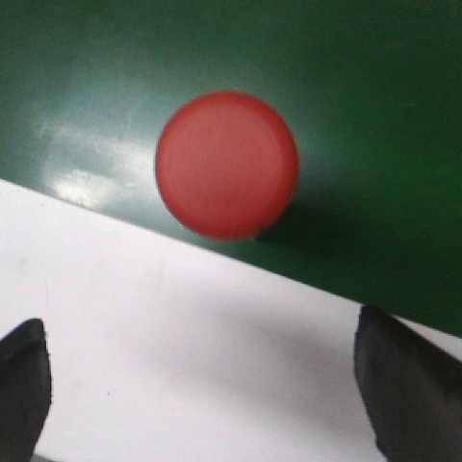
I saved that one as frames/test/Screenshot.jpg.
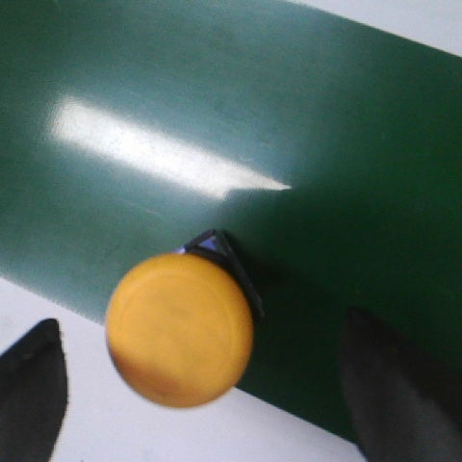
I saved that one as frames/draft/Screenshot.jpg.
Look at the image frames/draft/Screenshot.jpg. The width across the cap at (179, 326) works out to 3.5 centimetres.
